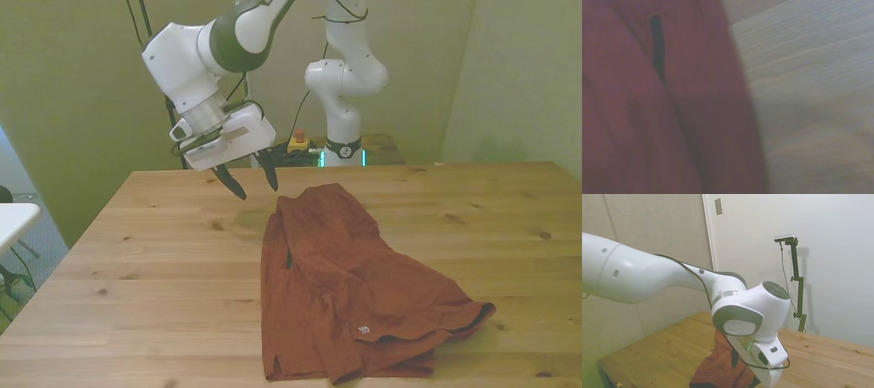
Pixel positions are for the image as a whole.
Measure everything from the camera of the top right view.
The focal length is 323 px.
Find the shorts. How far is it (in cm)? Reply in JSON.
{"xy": [635, 122], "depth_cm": 24.9}
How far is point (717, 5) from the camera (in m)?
0.23
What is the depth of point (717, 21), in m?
0.23
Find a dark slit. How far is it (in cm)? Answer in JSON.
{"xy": [658, 44], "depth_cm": 24.6}
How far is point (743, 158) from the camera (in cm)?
22.0
